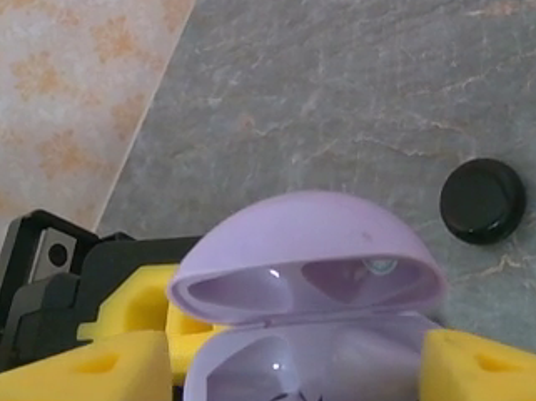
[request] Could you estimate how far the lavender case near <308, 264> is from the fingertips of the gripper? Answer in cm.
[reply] About 1.5 centimeters
